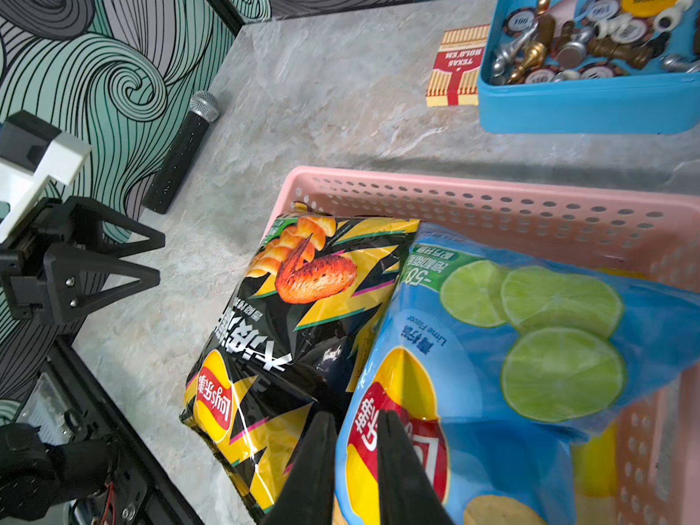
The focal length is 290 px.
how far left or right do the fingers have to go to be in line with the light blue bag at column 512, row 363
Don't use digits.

Right: seven centimetres.

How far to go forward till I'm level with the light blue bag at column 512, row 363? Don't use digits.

Four centimetres.

